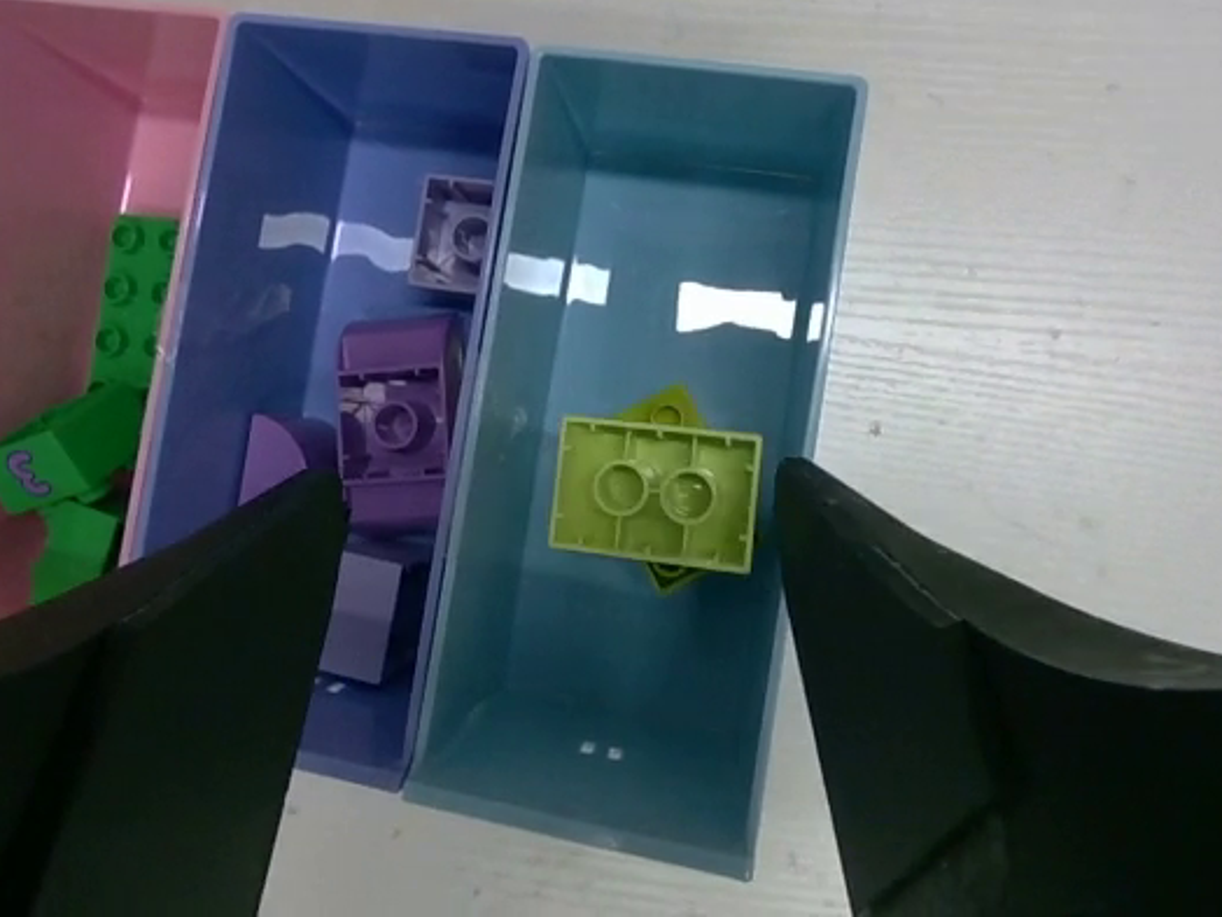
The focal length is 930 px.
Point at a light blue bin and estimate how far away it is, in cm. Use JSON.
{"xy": [670, 241], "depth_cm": 26.8}
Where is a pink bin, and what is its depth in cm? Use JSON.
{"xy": [75, 101], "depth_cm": 26.9}
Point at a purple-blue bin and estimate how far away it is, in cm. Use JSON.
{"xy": [339, 117], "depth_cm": 27.2}
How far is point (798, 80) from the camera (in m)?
0.20
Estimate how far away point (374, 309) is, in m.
0.28
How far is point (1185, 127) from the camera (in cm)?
25.3
